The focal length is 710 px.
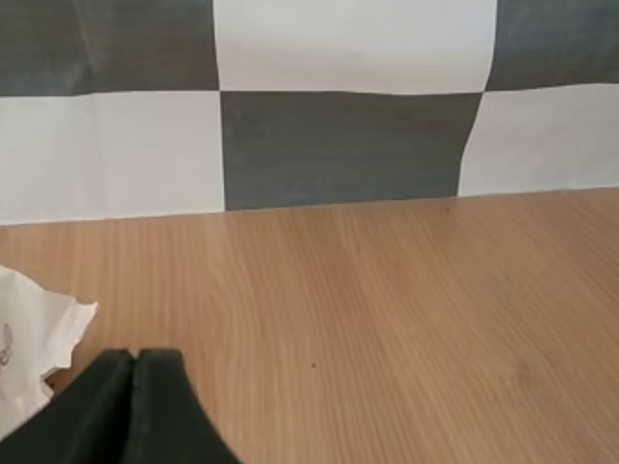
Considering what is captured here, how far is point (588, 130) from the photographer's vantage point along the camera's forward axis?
0.469 m

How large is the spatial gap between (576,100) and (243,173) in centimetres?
21.1

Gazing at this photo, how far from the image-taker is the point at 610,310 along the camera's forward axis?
1.275ft

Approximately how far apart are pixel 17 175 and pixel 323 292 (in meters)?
0.208

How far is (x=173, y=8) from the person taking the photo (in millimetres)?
374

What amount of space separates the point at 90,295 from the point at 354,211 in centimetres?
18.1

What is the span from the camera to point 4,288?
11.03 inches

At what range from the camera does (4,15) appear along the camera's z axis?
368mm

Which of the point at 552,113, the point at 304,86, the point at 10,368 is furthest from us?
the point at 552,113

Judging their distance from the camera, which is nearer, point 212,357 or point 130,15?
point 212,357

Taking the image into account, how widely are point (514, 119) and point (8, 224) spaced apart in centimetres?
33.1

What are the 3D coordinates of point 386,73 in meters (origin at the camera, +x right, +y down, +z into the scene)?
(0.045, -0.094, 0.421)

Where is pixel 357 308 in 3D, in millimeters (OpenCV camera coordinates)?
(24, 40, 381)

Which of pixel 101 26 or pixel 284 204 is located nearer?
pixel 101 26

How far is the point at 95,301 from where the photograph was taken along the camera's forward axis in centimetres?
37.7

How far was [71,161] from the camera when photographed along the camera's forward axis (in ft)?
1.415

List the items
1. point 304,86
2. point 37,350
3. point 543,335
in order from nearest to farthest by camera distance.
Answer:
1. point 37,350
2. point 543,335
3. point 304,86

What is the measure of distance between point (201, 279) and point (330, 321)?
0.260 ft

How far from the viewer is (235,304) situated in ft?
1.246

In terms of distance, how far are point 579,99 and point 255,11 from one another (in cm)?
21.1

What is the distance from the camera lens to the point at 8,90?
40.4 centimetres

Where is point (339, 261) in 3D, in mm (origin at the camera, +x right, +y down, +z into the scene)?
(16, 17, 420)

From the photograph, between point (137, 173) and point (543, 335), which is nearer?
point (543, 335)
